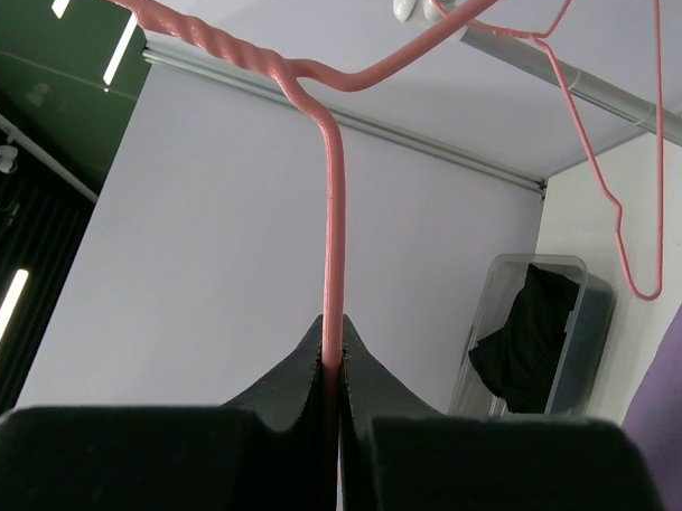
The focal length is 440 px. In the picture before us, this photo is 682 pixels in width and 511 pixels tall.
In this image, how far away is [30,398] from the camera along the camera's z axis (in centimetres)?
82.4

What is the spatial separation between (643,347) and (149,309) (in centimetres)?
86.5

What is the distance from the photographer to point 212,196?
0.935 meters

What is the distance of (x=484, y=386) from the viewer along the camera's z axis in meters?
0.940

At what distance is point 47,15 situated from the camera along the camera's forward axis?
196.8 centimetres

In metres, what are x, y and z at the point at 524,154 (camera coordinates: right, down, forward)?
(0.404, -0.222, 0.960)

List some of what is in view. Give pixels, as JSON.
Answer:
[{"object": "pink hanger", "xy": [332, 208]}]

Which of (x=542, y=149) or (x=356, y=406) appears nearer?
(x=356, y=406)

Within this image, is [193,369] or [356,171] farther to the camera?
[356,171]

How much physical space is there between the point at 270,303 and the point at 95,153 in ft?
7.870

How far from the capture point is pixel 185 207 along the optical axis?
36.30 inches

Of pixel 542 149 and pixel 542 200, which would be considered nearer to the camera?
pixel 542 149

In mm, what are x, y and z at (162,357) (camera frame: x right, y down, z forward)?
(-356, 204, 874)

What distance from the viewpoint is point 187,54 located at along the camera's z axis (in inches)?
36.95

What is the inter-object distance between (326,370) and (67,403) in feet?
3.069

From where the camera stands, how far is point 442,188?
3.384 feet

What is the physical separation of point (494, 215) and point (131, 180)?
2.680 ft

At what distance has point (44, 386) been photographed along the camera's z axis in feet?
2.722
